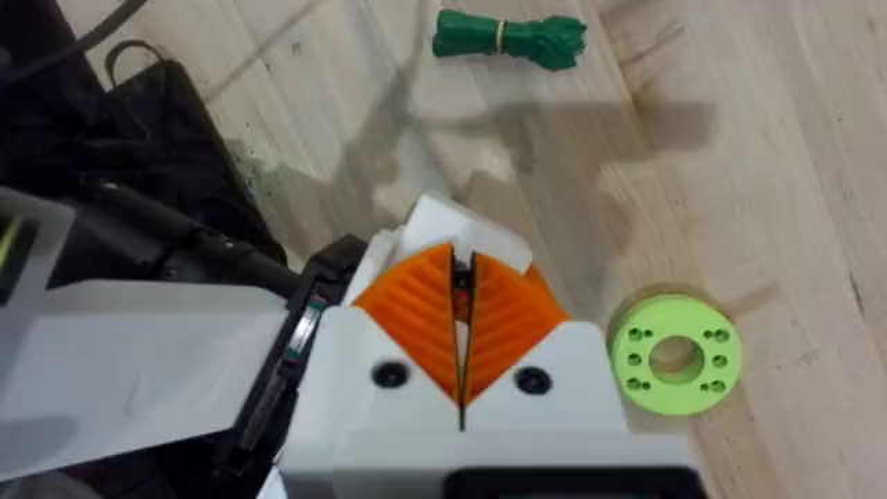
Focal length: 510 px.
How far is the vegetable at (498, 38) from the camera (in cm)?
32.5
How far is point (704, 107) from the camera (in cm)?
33.1
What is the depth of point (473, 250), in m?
0.212
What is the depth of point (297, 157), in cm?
38.1
